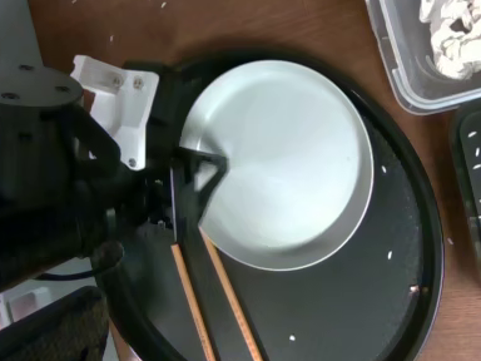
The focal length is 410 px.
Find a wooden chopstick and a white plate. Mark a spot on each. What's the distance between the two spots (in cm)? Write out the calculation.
Wooden chopstick: at (208, 243), depth ≈ 40.7 cm
White plate: at (272, 117), depth ≈ 37.4 cm
Offset across the image ≈ 14.0 cm
Depth offset = 40.7 - 37.4 = 3.3 cm
Distance = √(offset across the image² + depth offset²) = √(14.0² + 3.3²) = 14.4 cm
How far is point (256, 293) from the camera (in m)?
0.396
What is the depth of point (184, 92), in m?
0.401
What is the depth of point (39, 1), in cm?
46.0
